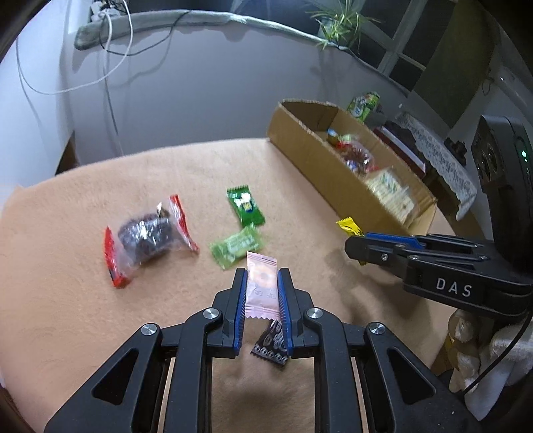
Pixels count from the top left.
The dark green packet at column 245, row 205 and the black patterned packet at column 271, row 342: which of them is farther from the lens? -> the dark green packet
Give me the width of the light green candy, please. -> approximately 0.9 inches
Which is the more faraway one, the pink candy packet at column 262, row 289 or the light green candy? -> the light green candy
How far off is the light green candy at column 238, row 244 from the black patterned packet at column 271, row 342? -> approximately 3.5 inches
